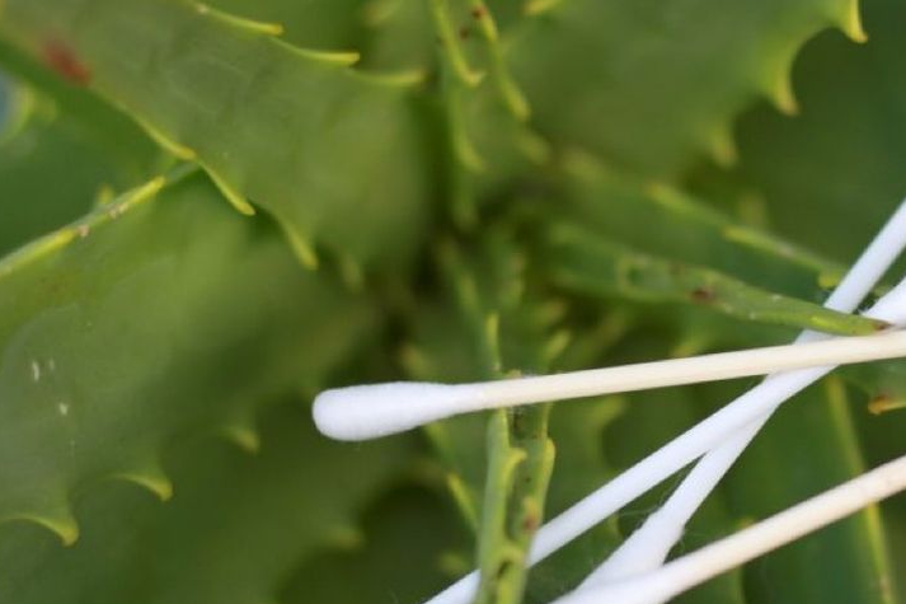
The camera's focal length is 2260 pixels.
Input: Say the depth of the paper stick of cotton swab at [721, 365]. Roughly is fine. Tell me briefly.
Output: Roughly 21 cm.
